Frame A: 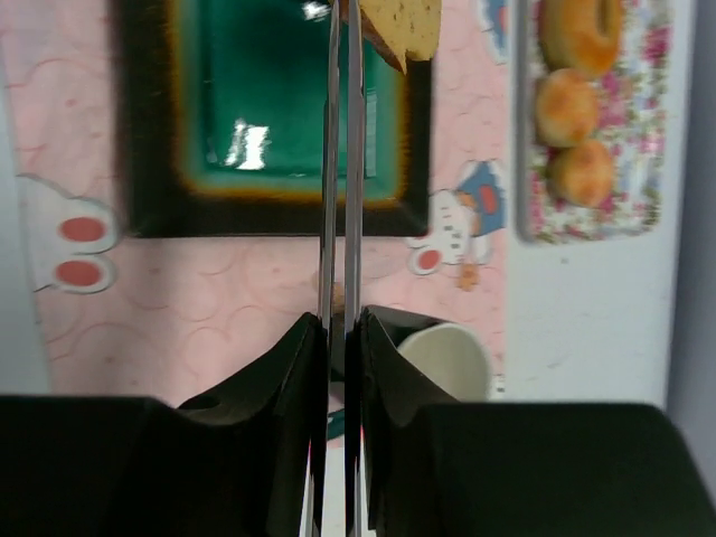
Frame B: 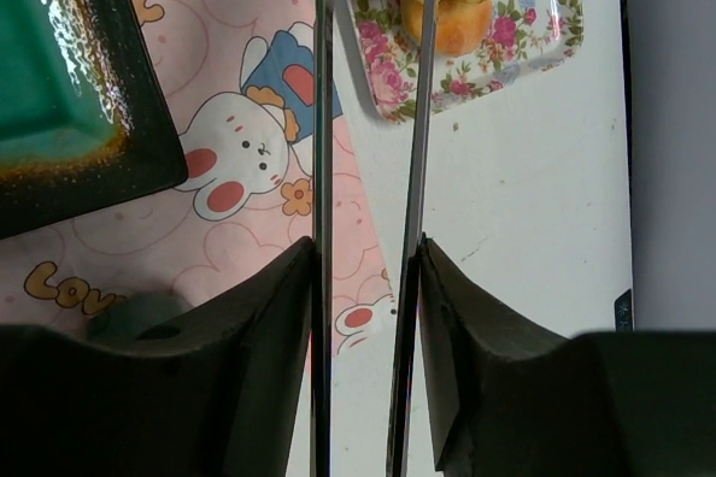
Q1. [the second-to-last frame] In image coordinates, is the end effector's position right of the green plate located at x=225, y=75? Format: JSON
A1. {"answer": true}

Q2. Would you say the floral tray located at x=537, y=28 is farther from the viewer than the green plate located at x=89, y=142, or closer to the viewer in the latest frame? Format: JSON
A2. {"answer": "farther"}

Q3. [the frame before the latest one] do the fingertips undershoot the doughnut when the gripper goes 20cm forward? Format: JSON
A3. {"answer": true}

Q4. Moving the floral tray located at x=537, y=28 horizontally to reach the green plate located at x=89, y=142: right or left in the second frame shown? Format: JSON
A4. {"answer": "left"}

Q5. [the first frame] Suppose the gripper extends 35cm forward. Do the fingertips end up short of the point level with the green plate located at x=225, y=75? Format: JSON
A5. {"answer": false}

